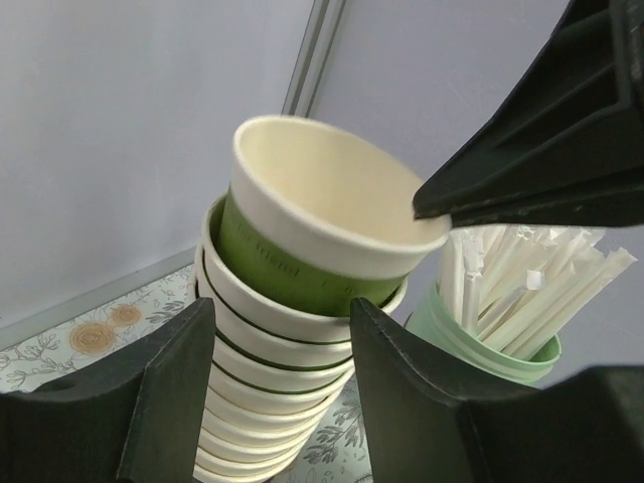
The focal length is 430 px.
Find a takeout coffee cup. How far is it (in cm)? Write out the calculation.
Position in the image: (324, 244)
Opposite edges: (231, 185), (421, 260)
Apparent span = √((421 - 231)² + (260 - 185)²) = 204 px
Real span ≈ 6.8 cm
Depth = focal length × real span / apparent span = 430 × 6.8 / 204 = 14.3 cm
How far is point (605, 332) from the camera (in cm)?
44.4
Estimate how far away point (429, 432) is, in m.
0.066
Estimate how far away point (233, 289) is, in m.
0.153
